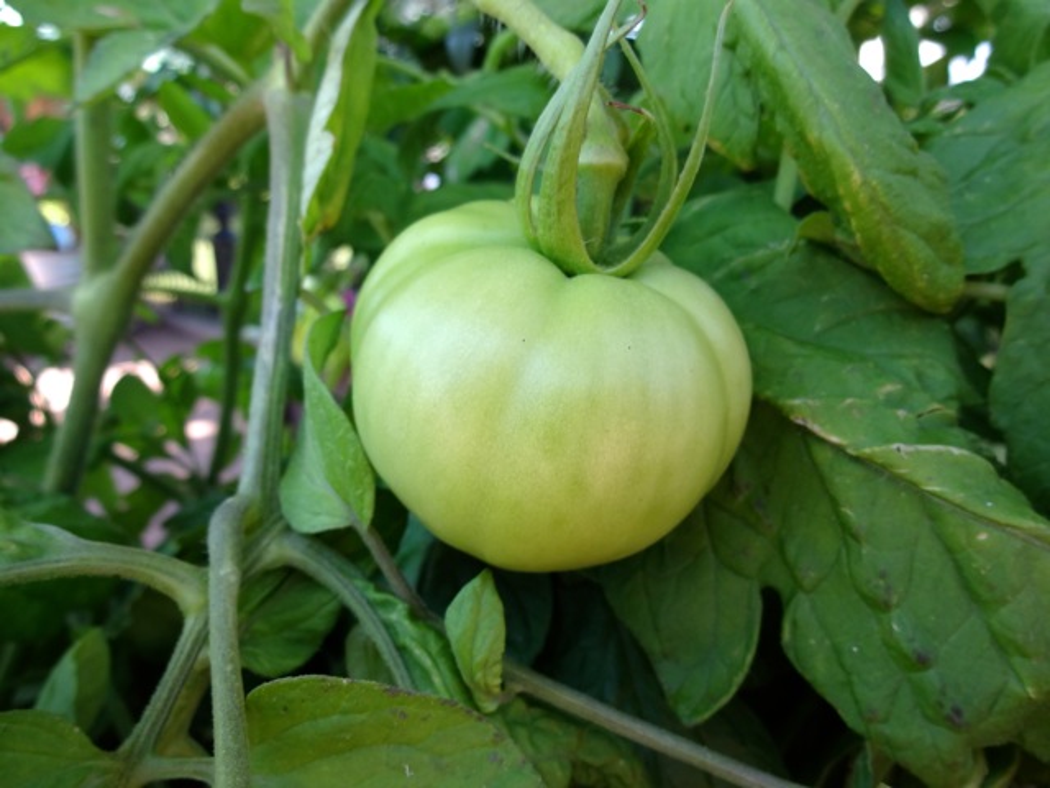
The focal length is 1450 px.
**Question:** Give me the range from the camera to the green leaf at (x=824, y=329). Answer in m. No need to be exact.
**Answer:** About 0.29 m.

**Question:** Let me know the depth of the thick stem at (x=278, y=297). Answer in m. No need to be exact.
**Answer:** About 0.30 m.

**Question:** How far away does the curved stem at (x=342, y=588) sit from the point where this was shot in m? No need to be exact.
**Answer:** About 0.27 m.

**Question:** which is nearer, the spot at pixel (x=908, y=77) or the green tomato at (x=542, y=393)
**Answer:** The green tomato at (x=542, y=393).

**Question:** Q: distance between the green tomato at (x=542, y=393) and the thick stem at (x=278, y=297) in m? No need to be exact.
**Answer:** About 0.08 m.

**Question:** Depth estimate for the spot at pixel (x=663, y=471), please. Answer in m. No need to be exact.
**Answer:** About 0.25 m.

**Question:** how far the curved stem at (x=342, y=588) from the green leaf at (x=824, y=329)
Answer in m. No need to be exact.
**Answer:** About 0.11 m.

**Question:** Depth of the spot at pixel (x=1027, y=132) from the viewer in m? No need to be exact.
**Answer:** About 0.30 m.

